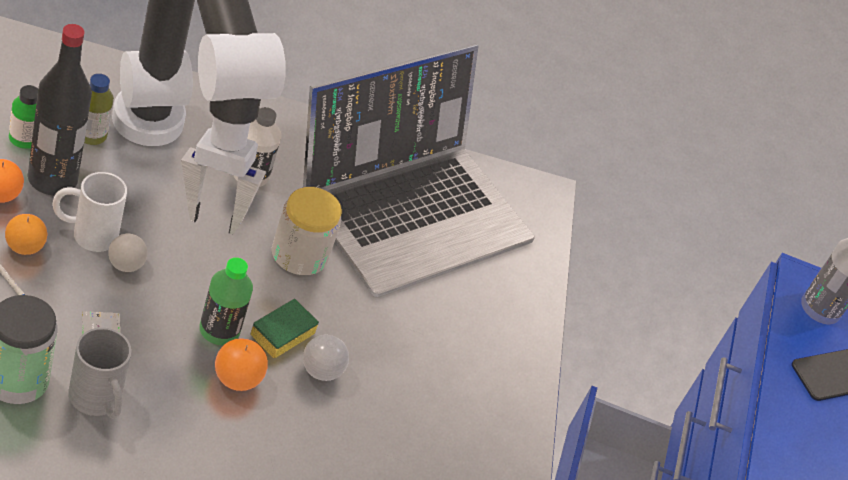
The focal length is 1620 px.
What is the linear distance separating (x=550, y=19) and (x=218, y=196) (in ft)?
5.982

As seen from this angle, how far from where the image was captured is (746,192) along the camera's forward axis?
392.7 centimetres

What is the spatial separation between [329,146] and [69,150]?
0.407 metres

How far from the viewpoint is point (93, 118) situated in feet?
8.227

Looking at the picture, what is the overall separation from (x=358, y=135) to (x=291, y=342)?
0.392 meters

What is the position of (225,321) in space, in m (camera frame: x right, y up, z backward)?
(-0.284, -0.116, -2.315)

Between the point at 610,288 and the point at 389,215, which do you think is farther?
the point at 610,288

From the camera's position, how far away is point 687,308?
3.611 meters

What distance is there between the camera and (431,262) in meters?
2.558

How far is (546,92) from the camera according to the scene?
13.054 feet

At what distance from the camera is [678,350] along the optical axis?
351.9 cm

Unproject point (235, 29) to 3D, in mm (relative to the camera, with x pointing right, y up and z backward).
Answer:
(-250, 279, -2146)

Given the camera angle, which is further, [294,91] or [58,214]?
[294,91]

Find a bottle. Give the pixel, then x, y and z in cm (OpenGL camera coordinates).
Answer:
(60, 119), at (-52.6, 17.4, -234.4)

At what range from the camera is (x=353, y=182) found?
263.0 centimetres

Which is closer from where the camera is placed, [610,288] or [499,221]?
[499,221]

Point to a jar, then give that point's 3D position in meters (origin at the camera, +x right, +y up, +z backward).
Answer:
(26,348), at (-0.517, -0.141, -2.110)

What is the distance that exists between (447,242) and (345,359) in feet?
1.141

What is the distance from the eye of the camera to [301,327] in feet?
7.807
